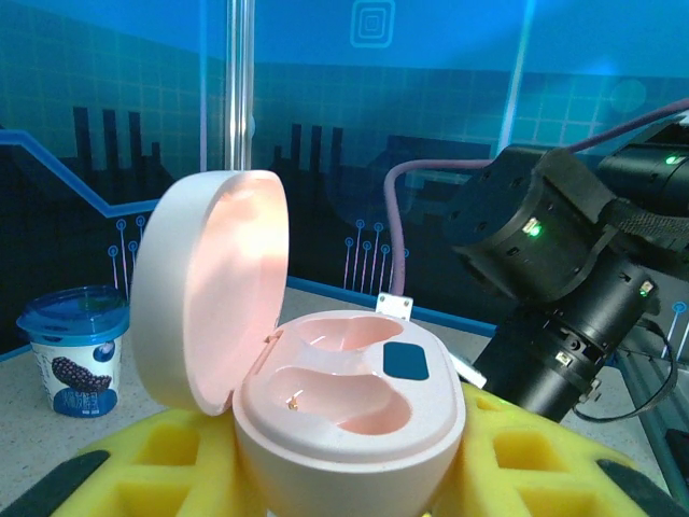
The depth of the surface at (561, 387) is 22 cm.
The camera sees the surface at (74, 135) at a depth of 56 cm.
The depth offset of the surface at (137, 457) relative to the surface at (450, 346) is -56 cm.
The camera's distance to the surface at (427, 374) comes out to 8 cm.
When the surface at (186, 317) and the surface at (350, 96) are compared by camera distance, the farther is the surface at (350, 96).
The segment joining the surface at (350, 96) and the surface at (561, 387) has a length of 64 cm.
